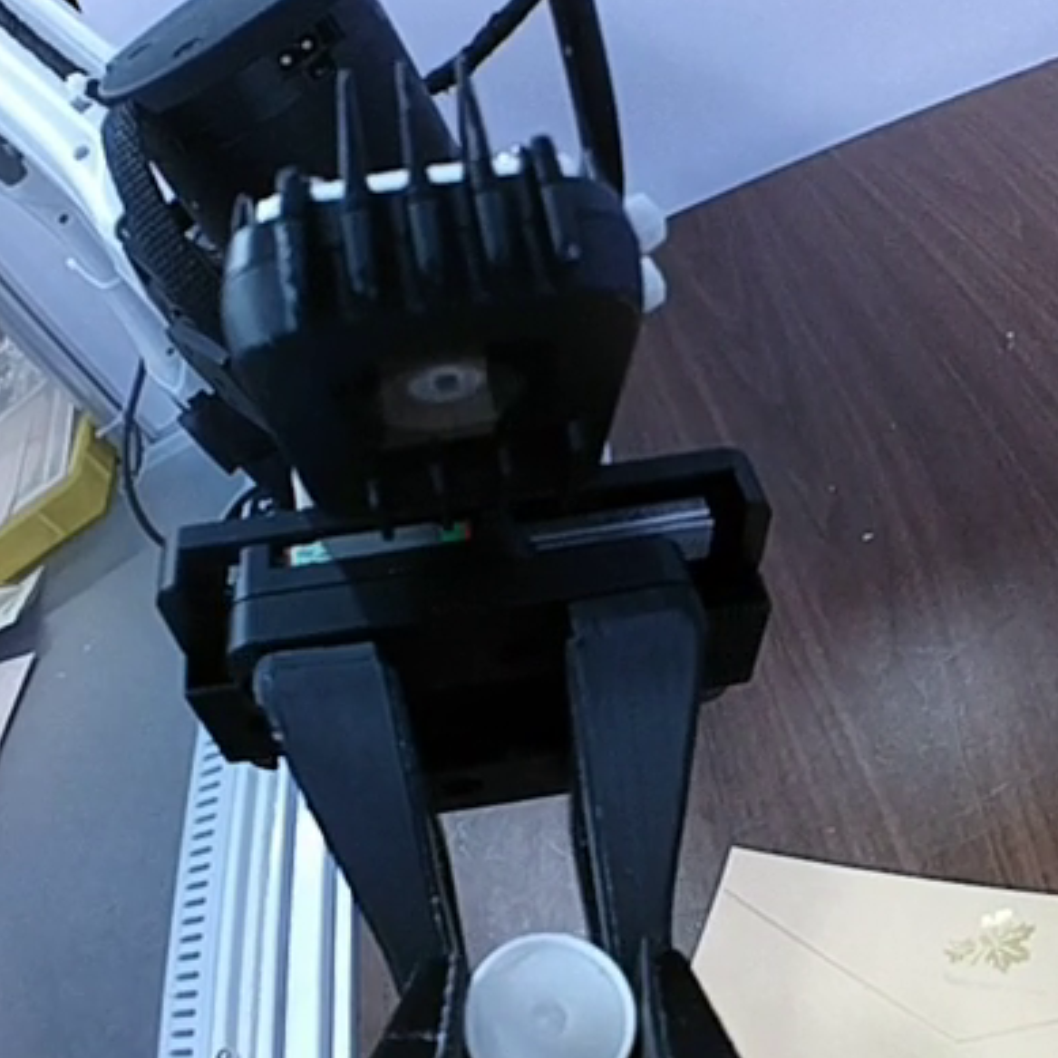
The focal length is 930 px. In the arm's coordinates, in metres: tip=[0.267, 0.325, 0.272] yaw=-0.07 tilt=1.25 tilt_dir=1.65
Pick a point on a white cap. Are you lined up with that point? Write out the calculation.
White cap: pixel (548, 1004)
Where the gripper would land, going straight down: (548, 996)
Gap right in the picture ≈ 0.005 m
Gap up in the picture ≈ -0.004 m
Picture right, in the arm's axes = (cos(yaw), sin(yaw)) = (cos(-0.07), sin(-0.07)) = (0.998, -0.070)
Picture up, in the arm's axes = (-sin(yaw), cos(yaw)) = (0.070, 0.998)
Move = gap right * picture right + gap up * picture up = 0.005 * (0.998, -0.070) + (-0.004) * (0.070, 0.998) = (0.005, -0.004) m
New position = tip + move = (0.267, 0.325) + (0.005, -0.004) = (0.272, 0.321) m
Length of the move = sqrt(0.005^2 + (-0.004)^2) = 0.006 m
Lined up (within 0.02 m)? 0.006 < 0.02, so yes
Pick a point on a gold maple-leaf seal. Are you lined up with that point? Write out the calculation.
Gold maple-leaf seal: pixel (999, 945)
Where the gripper would land, going straight down: (548, 996)
Gap right in the picture ≈ 0.060 m
Gap up in the picture ≈ 0.060 m
Picture right, in the arm's axes = (cos(yaw), sin(yaw)) = (cos(-0.07), sin(-0.07)) = (0.998, -0.070)
Picture up, in the arm's axes = (-sin(yaw), cos(yaw)) = (0.070, 0.998)
Move = gap right * picture right + gap up * picture up = 0.060 * (0.998, -0.070) + 0.060 * (0.070, 0.998) = (0.064, 0.056) m
New position = tip + move = (0.267, 0.325) + (0.064, 0.056) = (0.331, 0.381) m
Length of the move = sqrt(0.064^2 + 0.056^2) = 0.085 m
Lined up (within 0.02 m)? 0.085 >= 0.02, so no
